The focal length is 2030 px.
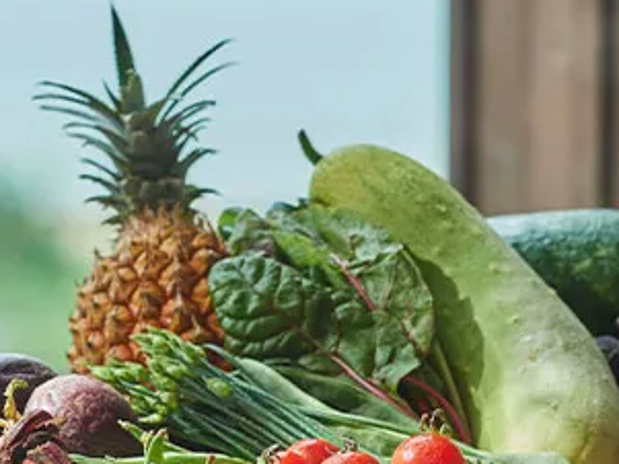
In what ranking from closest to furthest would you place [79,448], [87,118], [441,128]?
1. [79,448]
2. [87,118]
3. [441,128]

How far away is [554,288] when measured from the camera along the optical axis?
2724mm

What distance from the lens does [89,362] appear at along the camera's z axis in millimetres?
2428

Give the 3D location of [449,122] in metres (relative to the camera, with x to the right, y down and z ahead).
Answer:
(0.30, -0.24, 4.42)

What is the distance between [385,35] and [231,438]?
2681 mm

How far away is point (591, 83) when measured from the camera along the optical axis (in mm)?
4323

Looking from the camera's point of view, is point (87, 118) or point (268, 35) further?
point (268, 35)

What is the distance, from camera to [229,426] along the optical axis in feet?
7.12

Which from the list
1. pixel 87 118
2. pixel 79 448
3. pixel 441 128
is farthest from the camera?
pixel 441 128

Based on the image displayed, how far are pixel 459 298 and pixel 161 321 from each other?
359mm

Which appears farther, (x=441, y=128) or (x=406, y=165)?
(x=441, y=128)

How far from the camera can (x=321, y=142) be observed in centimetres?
487

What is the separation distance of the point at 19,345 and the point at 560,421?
107 inches

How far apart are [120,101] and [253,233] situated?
9.5 inches

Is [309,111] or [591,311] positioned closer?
[591,311]

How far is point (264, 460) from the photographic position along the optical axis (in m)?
1.95

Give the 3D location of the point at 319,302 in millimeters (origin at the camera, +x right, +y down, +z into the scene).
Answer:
(12, 84, 2396)

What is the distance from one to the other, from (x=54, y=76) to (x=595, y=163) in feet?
4.51

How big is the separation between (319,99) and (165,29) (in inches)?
16.1

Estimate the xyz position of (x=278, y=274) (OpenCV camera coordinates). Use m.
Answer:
(-0.04, 0.05, 2.40)

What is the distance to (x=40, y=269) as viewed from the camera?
193 inches

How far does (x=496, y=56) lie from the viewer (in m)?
4.41

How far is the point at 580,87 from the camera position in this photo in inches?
170
